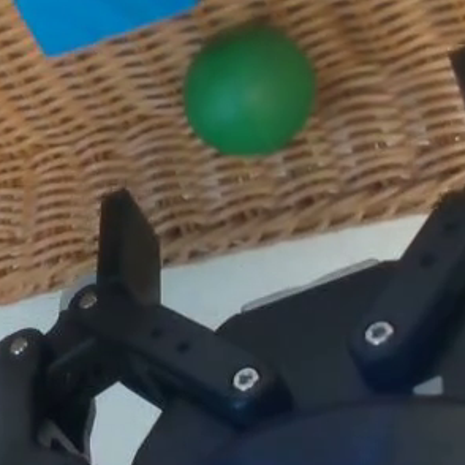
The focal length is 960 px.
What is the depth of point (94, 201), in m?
0.362
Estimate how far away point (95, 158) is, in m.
0.369
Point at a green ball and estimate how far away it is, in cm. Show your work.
Location: (250, 81)
Endpoints: (202, 139), (296, 45)
Size in pixels = √((296 - 202)² + (139 - 45)²) = 133 px
Actual size ≈ 4.3 cm
Depth = focal length × actual size / size in pixels = 960 × 4.3 / 133 = 31.0 cm
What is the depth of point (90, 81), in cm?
35.3
